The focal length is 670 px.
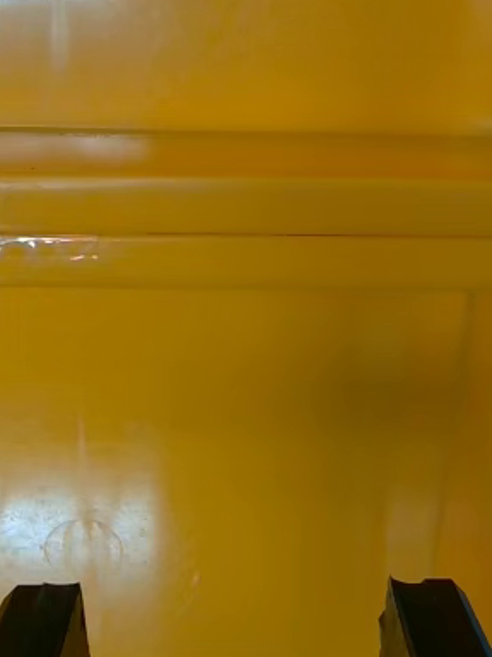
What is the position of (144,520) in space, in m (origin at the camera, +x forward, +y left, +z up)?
(0.283, 0.042, -0.079)

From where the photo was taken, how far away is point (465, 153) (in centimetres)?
20.6

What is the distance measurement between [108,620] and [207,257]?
0.199 meters

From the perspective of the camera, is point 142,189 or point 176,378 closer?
point 142,189

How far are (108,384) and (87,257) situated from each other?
0.309ft

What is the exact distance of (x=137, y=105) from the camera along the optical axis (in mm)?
221

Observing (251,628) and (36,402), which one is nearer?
(36,402)

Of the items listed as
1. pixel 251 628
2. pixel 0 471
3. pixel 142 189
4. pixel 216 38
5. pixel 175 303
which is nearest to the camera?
pixel 142 189

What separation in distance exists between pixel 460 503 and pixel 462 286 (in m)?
0.123

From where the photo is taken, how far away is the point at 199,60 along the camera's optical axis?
21.7 centimetres

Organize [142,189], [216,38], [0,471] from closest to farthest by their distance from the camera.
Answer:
1. [142,189]
2. [216,38]
3. [0,471]

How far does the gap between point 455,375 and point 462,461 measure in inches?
1.36

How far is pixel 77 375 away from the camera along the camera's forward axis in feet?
0.840

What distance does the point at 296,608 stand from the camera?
1.000 feet

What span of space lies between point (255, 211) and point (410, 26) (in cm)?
9.8

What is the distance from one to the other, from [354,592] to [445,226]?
0.192 meters

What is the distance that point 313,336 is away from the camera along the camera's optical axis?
0.839 ft

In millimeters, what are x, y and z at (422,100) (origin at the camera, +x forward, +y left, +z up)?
(225, -60, 78)

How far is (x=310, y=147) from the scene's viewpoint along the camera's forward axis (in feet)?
0.689

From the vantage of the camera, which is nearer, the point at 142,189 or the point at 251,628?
the point at 142,189

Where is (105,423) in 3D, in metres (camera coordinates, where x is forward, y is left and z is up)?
(0.264, 0.055, -0.037)

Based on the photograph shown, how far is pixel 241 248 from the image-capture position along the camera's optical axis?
0.175 m

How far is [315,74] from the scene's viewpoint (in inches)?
8.67
